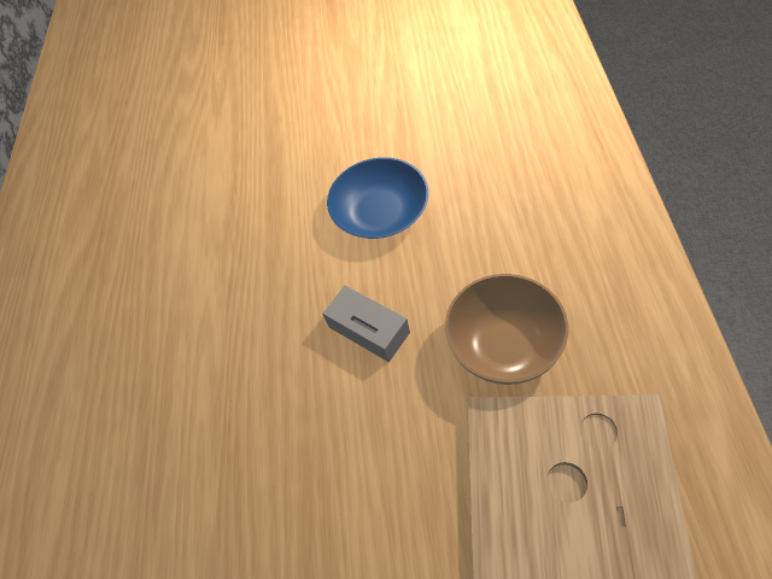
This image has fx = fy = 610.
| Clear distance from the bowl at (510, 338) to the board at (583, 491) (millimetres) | 13 |
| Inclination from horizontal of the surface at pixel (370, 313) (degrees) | 0 |
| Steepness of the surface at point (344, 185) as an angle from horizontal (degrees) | 49 |
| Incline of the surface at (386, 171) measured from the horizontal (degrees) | 44 |
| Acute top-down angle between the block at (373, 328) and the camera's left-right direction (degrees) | 35 |
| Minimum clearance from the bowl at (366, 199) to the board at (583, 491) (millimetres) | 222 |
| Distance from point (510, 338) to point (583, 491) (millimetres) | 176 |
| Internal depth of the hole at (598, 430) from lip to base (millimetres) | 4 |
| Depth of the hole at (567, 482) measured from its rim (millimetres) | 10 |
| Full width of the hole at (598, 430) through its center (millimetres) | 35 |
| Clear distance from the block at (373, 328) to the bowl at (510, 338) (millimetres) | 45 |
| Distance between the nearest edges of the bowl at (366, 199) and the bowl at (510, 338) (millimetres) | 120 |
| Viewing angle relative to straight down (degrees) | 32 |
